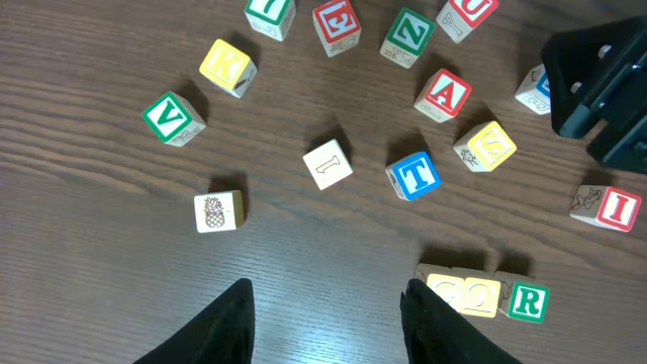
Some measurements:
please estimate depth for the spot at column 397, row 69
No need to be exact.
Maybe 29 centimeters.
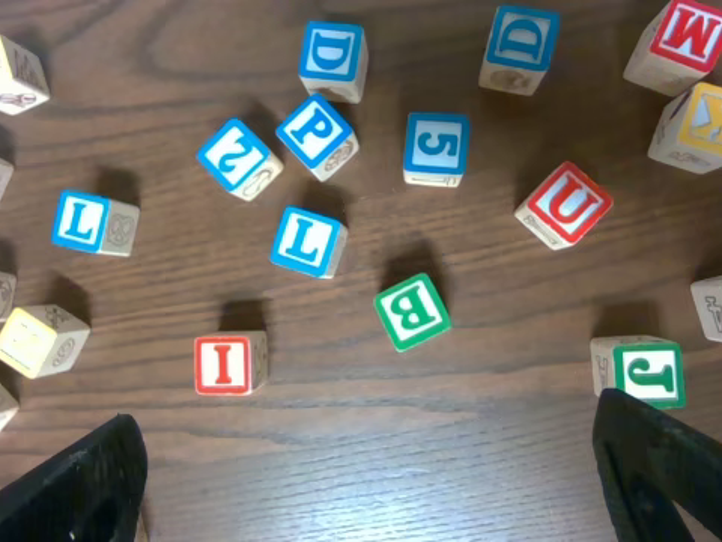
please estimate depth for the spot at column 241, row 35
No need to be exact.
Maybe 29 centimeters.
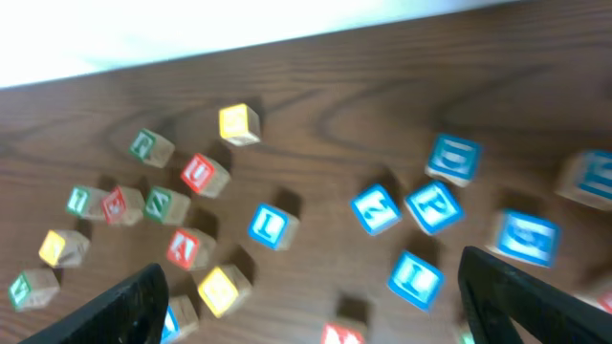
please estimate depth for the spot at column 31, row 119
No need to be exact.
Maybe 46 centimeters.
